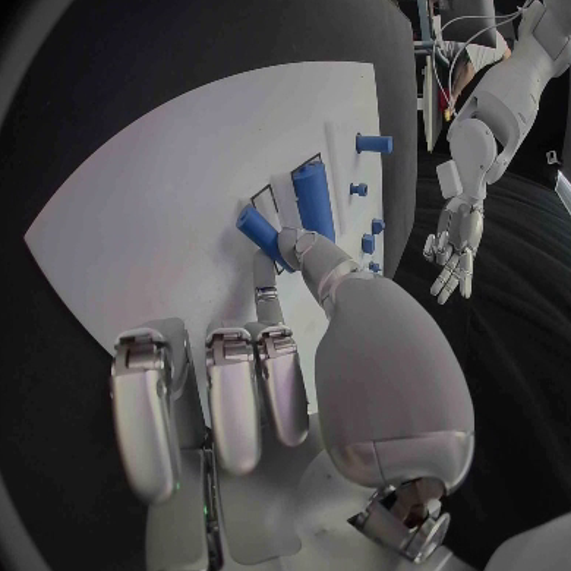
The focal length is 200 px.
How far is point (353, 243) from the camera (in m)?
0.277
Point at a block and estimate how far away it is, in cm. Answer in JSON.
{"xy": [314, 193], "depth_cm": 14.3}
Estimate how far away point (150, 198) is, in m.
0.079
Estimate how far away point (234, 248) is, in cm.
13.0
